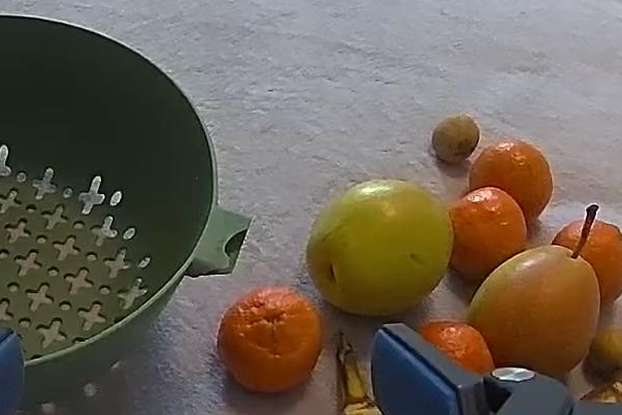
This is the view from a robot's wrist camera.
- In this photo, which way must the brown pear @ (538,310) travel vertically to reach the yellow-green apple @ (381,232): up or down?
- up
- Which way, left or right, should the brown pear @ (538,310) be dragged across the image to reach the yellow-green apple @ (381,232)?
- left
